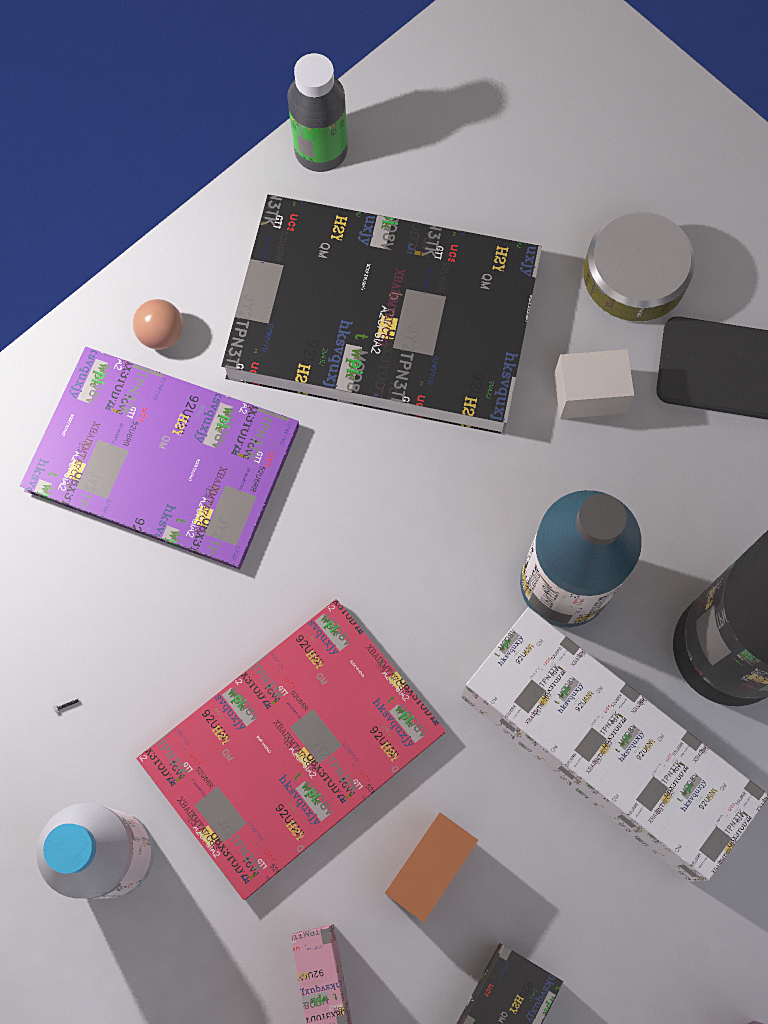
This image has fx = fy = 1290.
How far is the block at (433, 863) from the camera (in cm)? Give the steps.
Physical size ≈ 6.6 cm
Edges: (404, 907), (459, 826)
Size in the image = √((459 − 404)² + (907 − 826)²) = 98 px
Distance = focal length × physical size ÷ size in the image = 1290 × 6.6 ÷ 98 = 86.9 cm
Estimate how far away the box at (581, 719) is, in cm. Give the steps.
Physical size ≈ 20.6 cm
Edges: (494, 650), (735, 843)
Size in the image = √((735 − 494)² + (843 − 650)²) = 309 px
Distance = focal length × physical size ÷ size in the image = 1290 × 20.6 ÷ 309 = 86.0 cm
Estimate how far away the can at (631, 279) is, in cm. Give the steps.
Physical size ≈ 8.8 cm
Edges: (616, 316), (660, 215)
Size in the image = √((660 − 616)² + (316 − 215)²) = 110 px
Distance = focal length × physical size ÷ size in the image = 1290 × 8.8 ÷ 110 = 103.2 cm
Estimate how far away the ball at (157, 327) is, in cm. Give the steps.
Physical size ≈ 3.9 cm
Edges: (157, 299), (157, 349)
Size in the image = 349 − 299 = 50 px
Distance = focal length × physical size ÷ size in the image = 1290 × 3.9 ÷ 50 = 100.6 cm
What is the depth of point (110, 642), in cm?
97.3
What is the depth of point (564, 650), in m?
0.907
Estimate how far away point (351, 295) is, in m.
1.025
